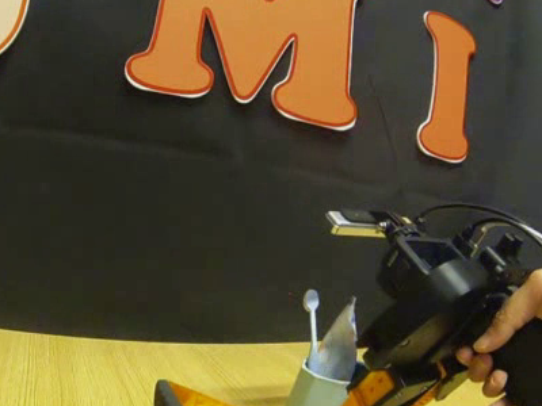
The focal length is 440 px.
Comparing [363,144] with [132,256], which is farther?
[363,144]

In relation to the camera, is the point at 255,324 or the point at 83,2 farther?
the point at 255,324

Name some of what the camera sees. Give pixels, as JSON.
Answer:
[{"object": "cup", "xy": [315, 397]}]

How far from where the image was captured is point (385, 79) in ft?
2.446

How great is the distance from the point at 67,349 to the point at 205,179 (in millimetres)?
320

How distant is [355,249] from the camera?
75.6 centimetres

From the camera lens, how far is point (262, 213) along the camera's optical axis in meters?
0.650

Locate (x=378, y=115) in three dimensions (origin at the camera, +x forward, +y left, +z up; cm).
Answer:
(75.0, -20.5, 16.4)

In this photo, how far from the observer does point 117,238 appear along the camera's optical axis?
547 millimetres

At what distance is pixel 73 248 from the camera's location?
0.519 metres

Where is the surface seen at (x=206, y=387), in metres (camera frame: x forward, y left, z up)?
(0.469, 0.055, -0.242)

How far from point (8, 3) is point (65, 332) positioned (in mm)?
524

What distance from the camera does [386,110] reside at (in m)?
0.746

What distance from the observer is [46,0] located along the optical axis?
46.2 cm

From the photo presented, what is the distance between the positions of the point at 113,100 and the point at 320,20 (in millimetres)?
379

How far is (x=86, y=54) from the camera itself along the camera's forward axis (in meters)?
0.497

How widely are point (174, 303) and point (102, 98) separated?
0.337 m

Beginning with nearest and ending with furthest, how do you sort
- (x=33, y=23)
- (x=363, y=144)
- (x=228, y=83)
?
(x=33, y=23), (x=228, y=83), (x=363, y=144)
